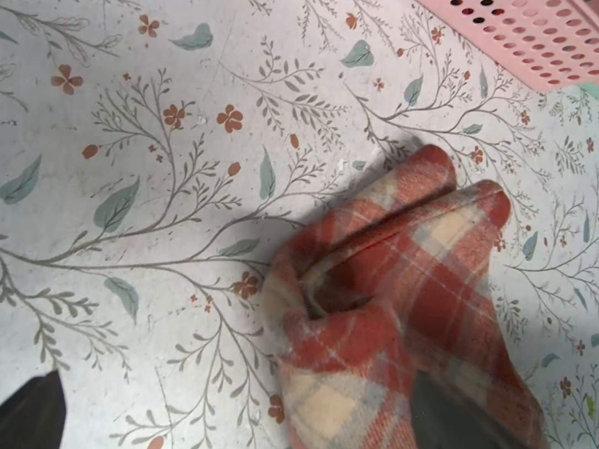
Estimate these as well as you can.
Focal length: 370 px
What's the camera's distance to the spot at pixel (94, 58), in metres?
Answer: 0.173 m.
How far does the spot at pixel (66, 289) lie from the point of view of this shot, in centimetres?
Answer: 16.8 cm.
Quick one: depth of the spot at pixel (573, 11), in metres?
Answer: 0.303 m.
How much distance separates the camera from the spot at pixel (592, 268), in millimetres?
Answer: 468 mm.
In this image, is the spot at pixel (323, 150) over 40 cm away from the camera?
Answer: Nope.
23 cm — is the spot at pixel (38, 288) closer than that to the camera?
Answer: Yep.
